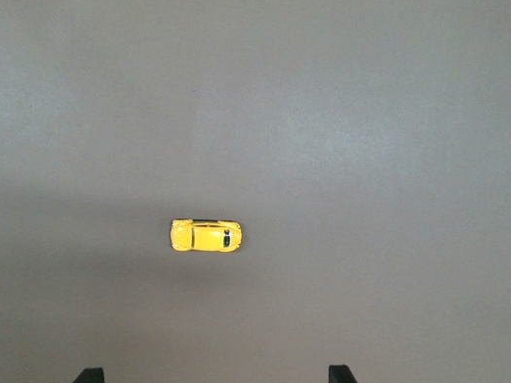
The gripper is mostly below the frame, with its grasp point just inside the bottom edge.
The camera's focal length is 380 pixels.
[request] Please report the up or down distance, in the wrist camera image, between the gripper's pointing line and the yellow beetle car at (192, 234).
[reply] Up by 1.4 centimetres
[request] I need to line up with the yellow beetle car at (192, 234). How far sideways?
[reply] Left by 5.8 centimetres
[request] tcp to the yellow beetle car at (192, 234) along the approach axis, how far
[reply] 38.2 centimetres
